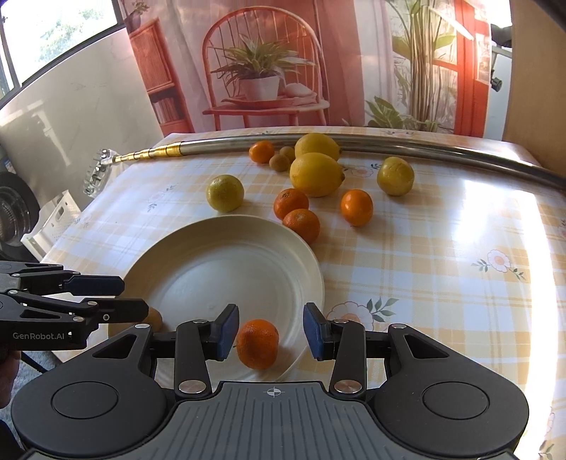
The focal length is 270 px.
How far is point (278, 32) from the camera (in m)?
0.587
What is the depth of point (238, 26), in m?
0.599
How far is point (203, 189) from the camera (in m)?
0.390
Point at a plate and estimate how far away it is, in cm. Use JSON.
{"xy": [250, 262], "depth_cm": 26.0}
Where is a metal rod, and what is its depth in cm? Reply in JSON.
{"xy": [350, 142], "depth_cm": 37.8}
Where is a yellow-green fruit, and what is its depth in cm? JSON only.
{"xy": [315, 173], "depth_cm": 28.8}
